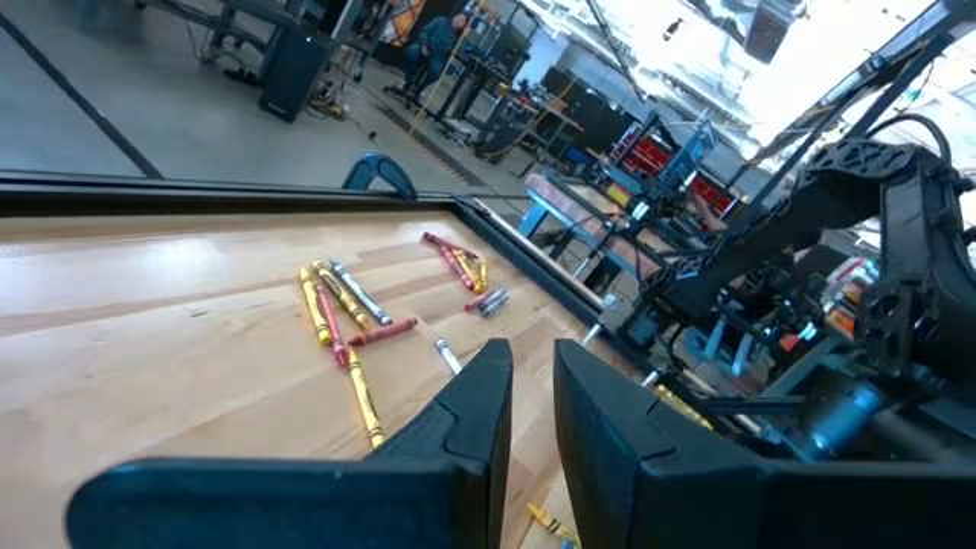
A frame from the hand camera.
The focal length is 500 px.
If the wrist camera were remounted upside down, on which side of the yellow crayon at 321,322 would the gripper show up in its photos, right or left?
Answer:
left
In an image editor, if I drag the gripper horizontally until it overlaps the yellow crayon at 321,322, which direction, right or left, do I drag?
Answer:
left
Splitting the photo down the middle, which half would be safe to throw away if the grey crayon at 340,272 is needed, right or left?
Answer:
right
Relative to the grey crayon at 340,272, is a leftward gripper move in the camera view a move toward or away from it?
Answer:
toward
